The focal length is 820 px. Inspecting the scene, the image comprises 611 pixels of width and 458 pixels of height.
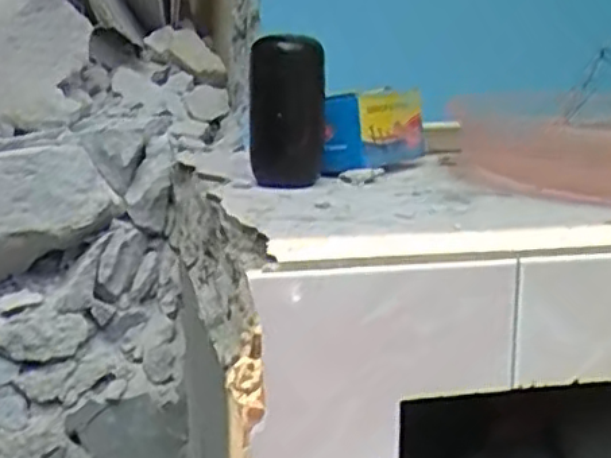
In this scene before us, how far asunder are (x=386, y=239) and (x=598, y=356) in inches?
6.03

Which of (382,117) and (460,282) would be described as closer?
(460,282)

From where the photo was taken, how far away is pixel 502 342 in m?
0.512

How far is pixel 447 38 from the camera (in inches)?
39.77

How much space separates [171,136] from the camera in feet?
3.315

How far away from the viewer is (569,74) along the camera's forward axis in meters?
0.827

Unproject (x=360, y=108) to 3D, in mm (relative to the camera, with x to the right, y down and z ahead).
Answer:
(51, -111, 760)

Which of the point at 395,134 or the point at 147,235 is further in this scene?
the point at 147,235

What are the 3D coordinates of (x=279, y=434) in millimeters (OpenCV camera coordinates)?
(-15, 123, 490)

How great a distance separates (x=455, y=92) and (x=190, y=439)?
522 millimetres

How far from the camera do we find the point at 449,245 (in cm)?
52.9

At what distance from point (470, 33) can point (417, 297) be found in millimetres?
581

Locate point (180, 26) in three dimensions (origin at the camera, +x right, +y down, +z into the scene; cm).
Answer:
(-18.2, -29.4, 118.6)

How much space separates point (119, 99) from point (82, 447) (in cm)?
45.8

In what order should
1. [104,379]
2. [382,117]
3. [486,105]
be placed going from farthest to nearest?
1. [104,379]
2. [486,105]
3. [382,117]

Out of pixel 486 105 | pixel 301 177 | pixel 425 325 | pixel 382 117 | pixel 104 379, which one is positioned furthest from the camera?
pixel 104 379

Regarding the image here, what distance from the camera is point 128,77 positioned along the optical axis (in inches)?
45.08

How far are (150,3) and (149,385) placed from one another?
21.64 inches

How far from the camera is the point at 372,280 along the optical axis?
0.486m

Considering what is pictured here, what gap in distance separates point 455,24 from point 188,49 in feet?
1.219

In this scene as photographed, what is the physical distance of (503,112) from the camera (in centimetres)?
84.3

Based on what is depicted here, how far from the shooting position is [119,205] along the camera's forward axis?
0.979 meters

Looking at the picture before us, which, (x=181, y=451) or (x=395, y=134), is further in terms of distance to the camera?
(x=181, y=451)
